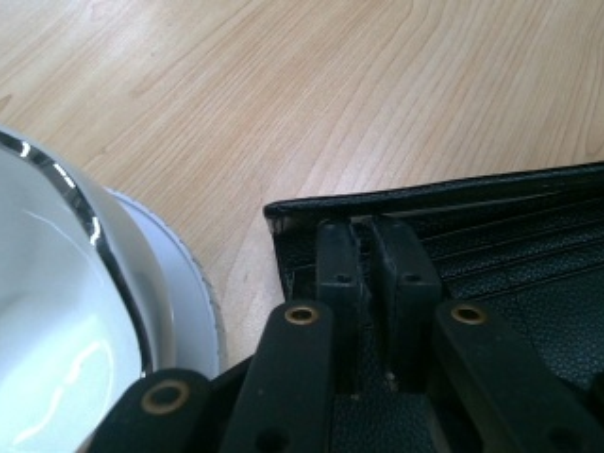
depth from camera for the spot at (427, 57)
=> 23 centimetres
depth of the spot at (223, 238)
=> 19 centimetres
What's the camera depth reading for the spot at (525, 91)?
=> 22 centimetres
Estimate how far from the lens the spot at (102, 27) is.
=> 23 centimetres
